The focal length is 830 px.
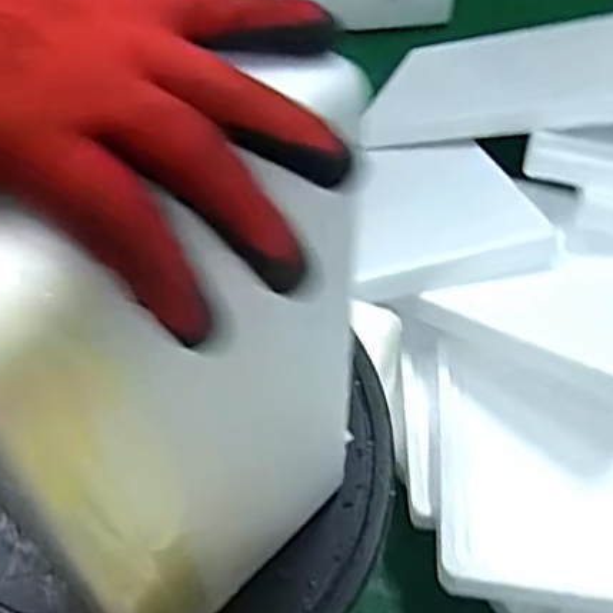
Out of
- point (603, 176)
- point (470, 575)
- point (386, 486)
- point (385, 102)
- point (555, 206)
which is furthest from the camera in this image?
point (385, 102)

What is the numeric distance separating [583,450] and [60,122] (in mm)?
652

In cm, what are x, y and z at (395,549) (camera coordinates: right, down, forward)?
(8.7, 23.9, 84.2)

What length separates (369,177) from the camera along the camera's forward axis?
96.3 centimetres

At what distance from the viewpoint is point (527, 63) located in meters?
1.08

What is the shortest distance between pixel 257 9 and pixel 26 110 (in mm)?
92

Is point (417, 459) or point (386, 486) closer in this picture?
point (386, 486)

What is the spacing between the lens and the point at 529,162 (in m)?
0.88

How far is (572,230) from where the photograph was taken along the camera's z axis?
0.87 m

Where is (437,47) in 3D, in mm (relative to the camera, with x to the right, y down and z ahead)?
(192, -379, 1214)

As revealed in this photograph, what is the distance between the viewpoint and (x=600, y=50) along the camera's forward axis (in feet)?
3.43

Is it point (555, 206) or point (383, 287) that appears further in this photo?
point (555, 206)

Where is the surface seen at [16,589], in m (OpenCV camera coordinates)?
(-0.184, 0.178, 0.528)

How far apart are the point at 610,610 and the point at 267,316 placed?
0.42 m

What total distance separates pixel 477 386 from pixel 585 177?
24.5 cm

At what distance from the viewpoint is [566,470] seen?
2.569 ft

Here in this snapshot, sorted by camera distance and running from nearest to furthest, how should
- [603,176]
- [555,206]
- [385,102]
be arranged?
[603,176]
[555,206]
[385,102]

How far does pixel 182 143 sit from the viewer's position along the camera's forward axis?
9.39 inches

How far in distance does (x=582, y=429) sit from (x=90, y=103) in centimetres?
63.4

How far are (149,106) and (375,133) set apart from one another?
2.815 ft

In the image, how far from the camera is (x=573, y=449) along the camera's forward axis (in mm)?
774

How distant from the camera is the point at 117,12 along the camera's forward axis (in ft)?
0.84
